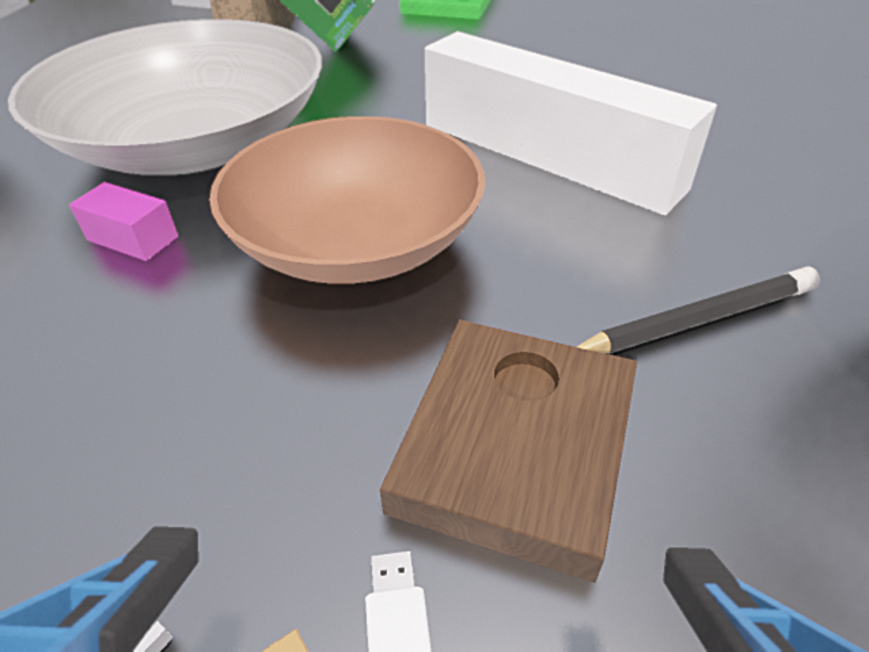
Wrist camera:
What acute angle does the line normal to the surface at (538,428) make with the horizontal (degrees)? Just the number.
90
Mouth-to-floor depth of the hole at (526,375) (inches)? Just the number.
0.3
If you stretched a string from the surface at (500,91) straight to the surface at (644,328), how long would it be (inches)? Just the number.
6.6
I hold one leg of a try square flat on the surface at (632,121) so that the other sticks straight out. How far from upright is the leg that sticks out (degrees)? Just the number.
90
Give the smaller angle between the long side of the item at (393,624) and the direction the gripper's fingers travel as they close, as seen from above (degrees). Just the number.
80
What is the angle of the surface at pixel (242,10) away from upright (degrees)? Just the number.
0
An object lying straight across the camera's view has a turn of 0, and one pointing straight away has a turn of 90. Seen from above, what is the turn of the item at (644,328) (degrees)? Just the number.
21
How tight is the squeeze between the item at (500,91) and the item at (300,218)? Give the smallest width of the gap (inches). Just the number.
2.0
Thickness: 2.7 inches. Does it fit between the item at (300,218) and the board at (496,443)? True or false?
False
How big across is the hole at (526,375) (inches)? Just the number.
0.9
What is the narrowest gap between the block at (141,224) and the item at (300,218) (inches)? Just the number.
1.2
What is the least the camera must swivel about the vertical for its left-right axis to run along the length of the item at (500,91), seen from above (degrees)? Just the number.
39
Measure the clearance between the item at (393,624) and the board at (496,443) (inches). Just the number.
0.5
